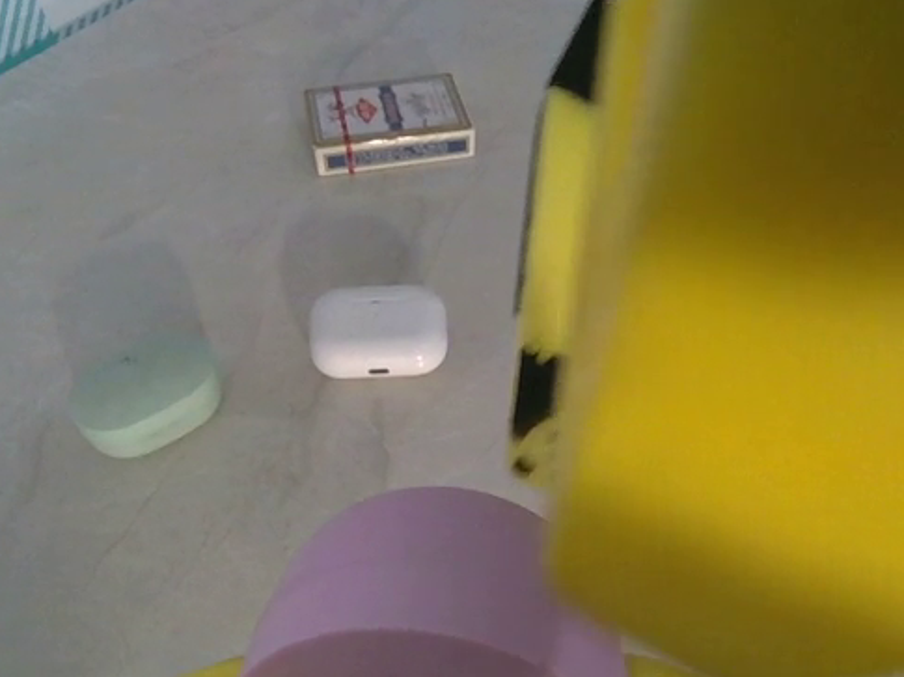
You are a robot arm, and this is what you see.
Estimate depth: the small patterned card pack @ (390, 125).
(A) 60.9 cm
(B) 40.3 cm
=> B
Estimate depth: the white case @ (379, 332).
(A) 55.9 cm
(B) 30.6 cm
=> B
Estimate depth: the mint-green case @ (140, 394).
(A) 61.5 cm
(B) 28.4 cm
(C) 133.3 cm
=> B
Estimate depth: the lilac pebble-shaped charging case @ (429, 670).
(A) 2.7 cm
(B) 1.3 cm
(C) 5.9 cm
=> C
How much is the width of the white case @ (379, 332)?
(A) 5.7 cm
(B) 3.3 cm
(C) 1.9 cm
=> A
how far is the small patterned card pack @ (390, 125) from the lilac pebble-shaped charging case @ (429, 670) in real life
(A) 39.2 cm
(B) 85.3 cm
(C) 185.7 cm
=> A
